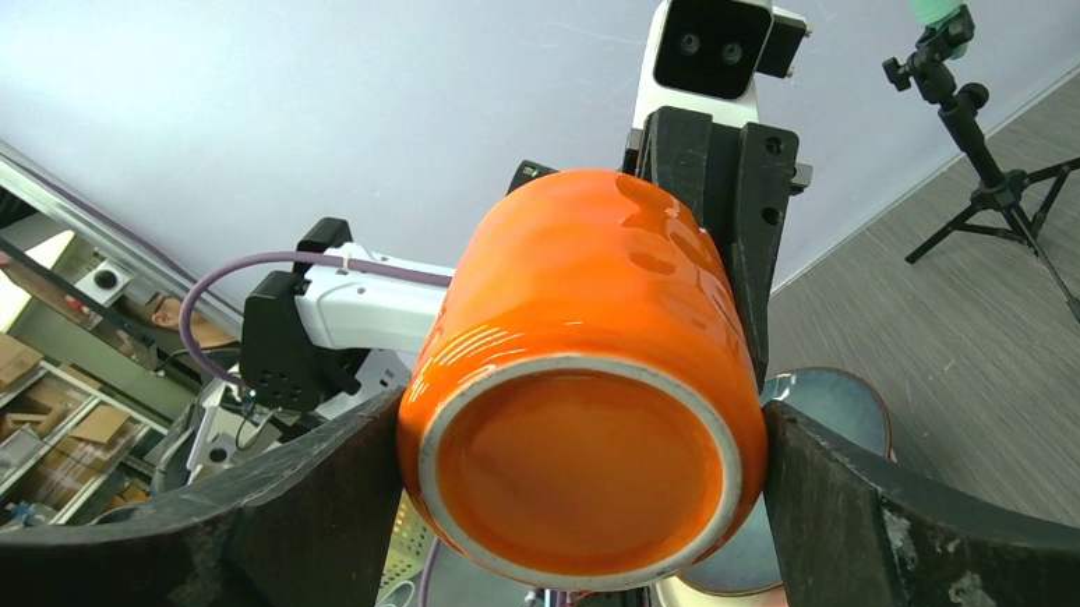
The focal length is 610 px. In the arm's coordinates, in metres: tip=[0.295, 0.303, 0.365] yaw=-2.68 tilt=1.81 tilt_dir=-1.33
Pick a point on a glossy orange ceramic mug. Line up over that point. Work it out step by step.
Glossy orange ceramic mug: pixel (585, 436)
Where the gripper would land: (582, 404)
Error right in the image ≈ 0.008 m
Error up in the image ≈ -0.024 m
Image right, in the arm's axes = (cos(yaw), sin(yaw)) = (cos(-2.68), sin(-2.68)) = (-0.895, -0.445)
Image up, in the arm's axes = (-sin(yaw), cos(yaw)) = (0.445, -0.895)
Move = error right × image right + error up × image up = 0.008 × (-0.895, -0.445) + (-0.024) × (0.445, -0.895) = (-0.018, 0.018) m
New position = tip + move = (0.295, 0.303) + (-0.018, 0.018) = (0.277, 0.321) m
Length of the move = √((-0.018)² + 0.018²) = 0.025 m
Lined up before the move (within 0.02 m)? 0.025 ≥ 0.02, so no
